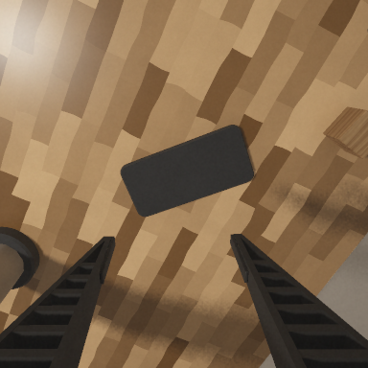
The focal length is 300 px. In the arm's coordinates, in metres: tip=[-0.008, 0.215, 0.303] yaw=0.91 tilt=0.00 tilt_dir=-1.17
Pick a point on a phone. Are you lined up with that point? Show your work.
Phone: at (188, 171)
Where the gripper would land: (169, 141)
Error right in the picture ~ 0.022 m
Error up in the picture ~ -0.035 m
Picture right, in the arm's axes = (cos(yaw), sin(yaw)) = (cos(0.91), sin(0.91)) = (0.614, 0.790)
Picture up, in the arm's axes = (-sin(yaw), cos(yaw)) = (-0.790, 0.614)
Move = error right * picture right + error up * picture up = 0.022 * (0.614, 0.790) + (-0.035) * (-0.790, 0.614) = (0.041, -0.004) m
New position = tip + move = (-0.008, 0.215) + (0.041, -0.004) = (0.033, 0.211) m
Length of the move = sqrt(0.041**2 + (-0.004)**2) = 0.041 m
Lined up (within 0.02 m)? 0.041 >= 0.02, so no
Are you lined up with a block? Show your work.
Block: at (356, 131)
Where the gripper would land: (169, 141)
Error right in the picture ~ 0.194 m
Error up in the picture ~ 0.011 m
Picture right, in the arm's axes = (cos(yaw), sin(yaw)) = (cos(0.91), sin(0.91)) = (0.614, 0.790)
Picture up, in the arm's axes = (-sin(yaw), cos(yaw)) = (-0.790, 0.614)
Move = error right * picture right + error up * picture up = 0.194 * (0.614, 0.790) + 0.011 * (-0.790, 0.614) = (0.110, 0.160) m
New position = tip + move = (-0.008, 0.215) + (0.110, 0.160) = (0.102, 0.375) m
Length of the move = sqrt(0.110**2 + 0.160**2) = 0.194 m
Lined up (within 0.02 m)? 0.194 >= 0.02, so no
